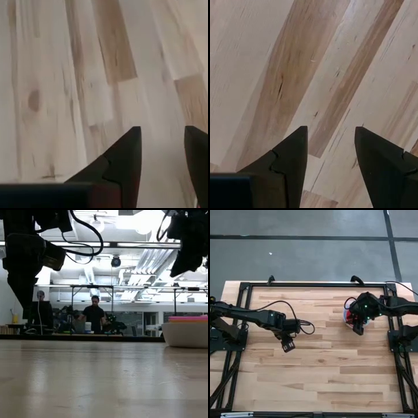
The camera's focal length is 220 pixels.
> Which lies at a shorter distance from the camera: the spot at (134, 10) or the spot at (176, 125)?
The spot at (176, 125).
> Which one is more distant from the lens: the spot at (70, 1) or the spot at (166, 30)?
The spot at (70, 1).
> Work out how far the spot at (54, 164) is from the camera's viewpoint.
Approx. 308mm.
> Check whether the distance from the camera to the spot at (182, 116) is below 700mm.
Yes.
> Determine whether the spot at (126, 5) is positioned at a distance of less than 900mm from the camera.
Yes.
